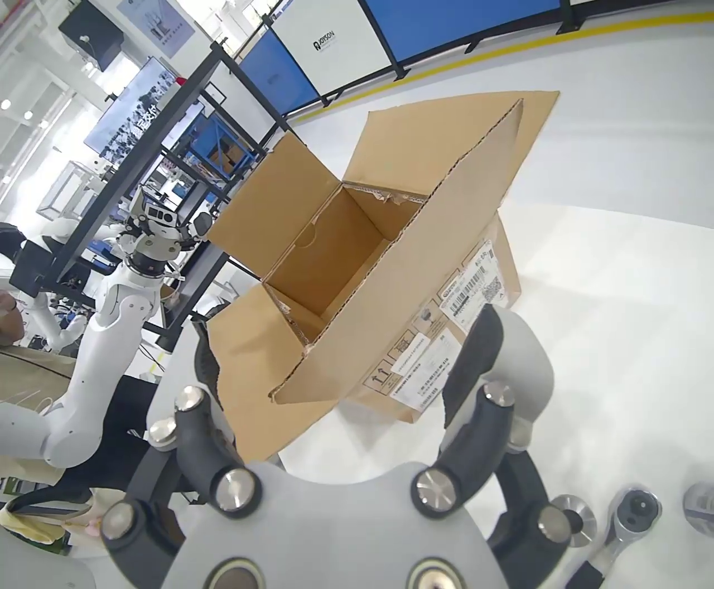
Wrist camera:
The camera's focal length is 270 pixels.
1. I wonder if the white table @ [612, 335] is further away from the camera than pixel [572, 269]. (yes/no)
no
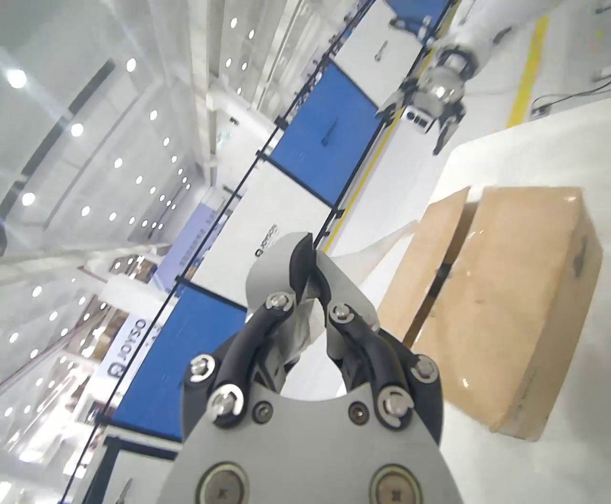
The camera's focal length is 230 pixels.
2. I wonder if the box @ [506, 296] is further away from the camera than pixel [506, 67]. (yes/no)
no
